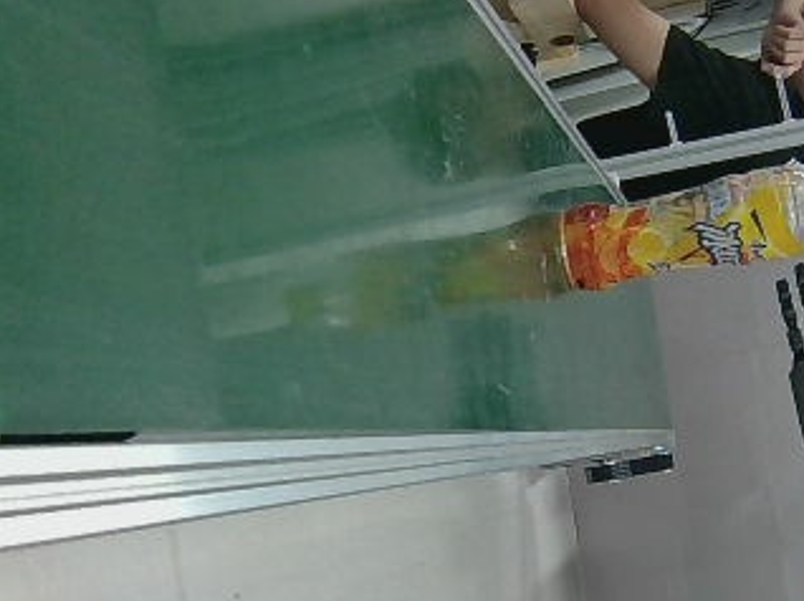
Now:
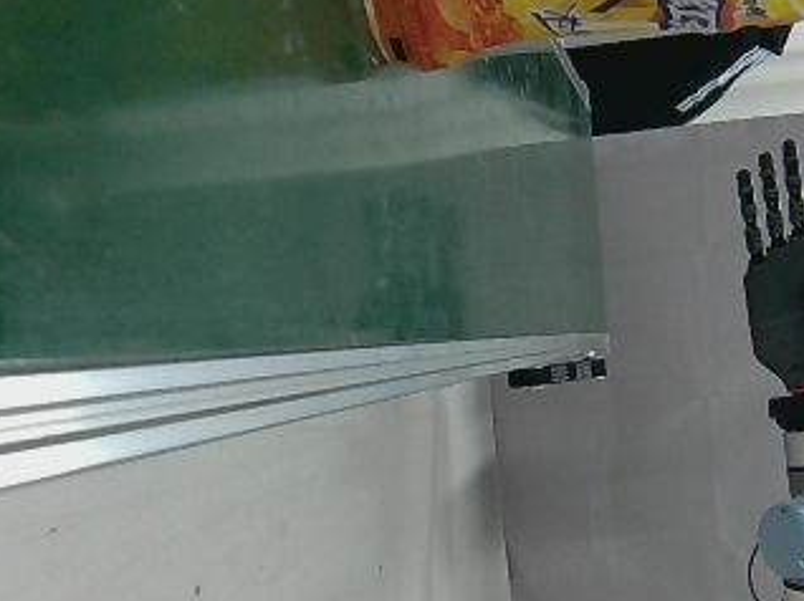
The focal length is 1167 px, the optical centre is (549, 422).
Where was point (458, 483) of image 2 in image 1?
[546, 575]
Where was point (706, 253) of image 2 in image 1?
[759, 354]
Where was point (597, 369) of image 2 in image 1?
[665, 463]
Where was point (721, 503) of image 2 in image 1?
[790, 583]
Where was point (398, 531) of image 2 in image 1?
out of view
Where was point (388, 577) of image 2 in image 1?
out of view
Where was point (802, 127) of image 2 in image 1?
out of view
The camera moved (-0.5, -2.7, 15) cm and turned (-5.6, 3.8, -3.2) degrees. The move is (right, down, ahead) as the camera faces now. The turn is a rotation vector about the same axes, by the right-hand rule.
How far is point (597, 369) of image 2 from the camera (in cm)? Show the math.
In image 1: (665, 463)
Lens distortion: small
Without the rotation = (665, 463) rotated by (5.6, -3.8, 3.2) degrees = (588, 353)
Shift in y = 353 - 369 = -16 px
Pixels from centre = 353 - 422 = -69 px
Depth = (focal length * move down - pixels from centre * move ahead) / shift = (1167 * (-2.7) - (-69) * 15) / (-16) = (-3150.9 - (-1035)) / (-16) = -2115.9 / (-16) = 132.2 cm
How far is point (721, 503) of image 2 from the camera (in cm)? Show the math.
In image 1: (790, 583)
Lens distortion: small
Without the rotation = (790, 583) rotated by (5.6, -3.8, 3.2) degrees = (702, 478)
Shift in y = 478 - 503 = -25 px
Pixels from centre = 478 - 422 = 56 px
Depth = (focal length * move down - pixels from centre * move ahead) / shift = (1167 * (-2.7) - 56 * 15) / (-25) = (-3150.9 - 840) / (-25) = -3990.9 / (-25) = 159.6 cm
